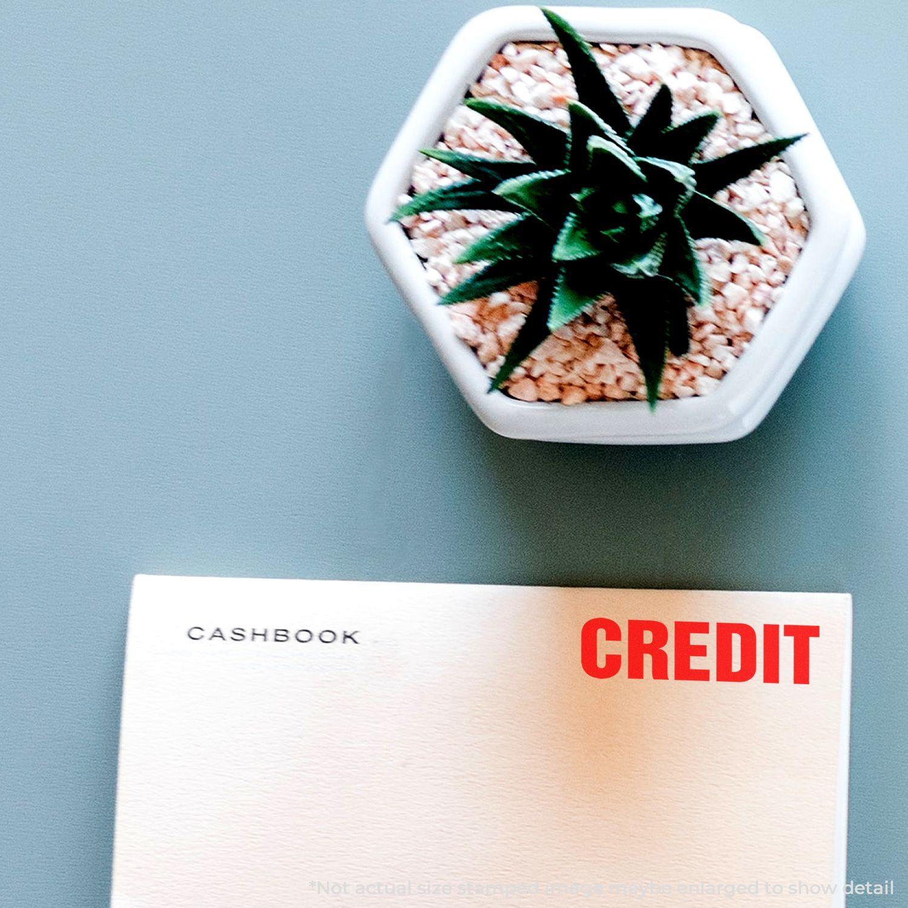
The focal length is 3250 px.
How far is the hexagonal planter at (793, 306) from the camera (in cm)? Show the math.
Edge pixels: (365, 225), (863, 225)
Physical size ≈ 9.4 cm
Size in pixels = 863 - 365 = 498 px
Depth = focal length * physical size / size in pixels = 3250 * 9.4 / 498 = 61.3 cm
